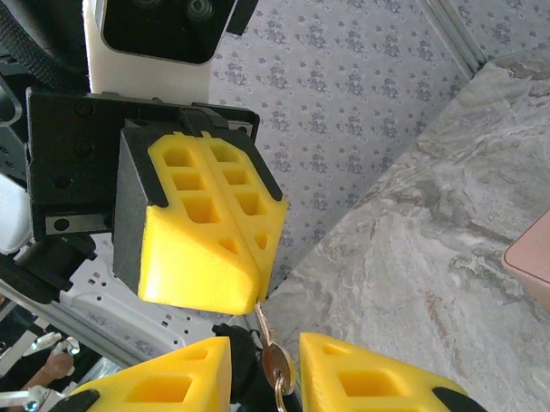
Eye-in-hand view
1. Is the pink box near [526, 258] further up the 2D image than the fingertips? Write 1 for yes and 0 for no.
1
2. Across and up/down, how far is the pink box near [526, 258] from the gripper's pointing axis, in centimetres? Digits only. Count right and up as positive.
22.7, -8.7
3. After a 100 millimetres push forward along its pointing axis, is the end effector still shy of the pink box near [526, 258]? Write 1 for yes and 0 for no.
1
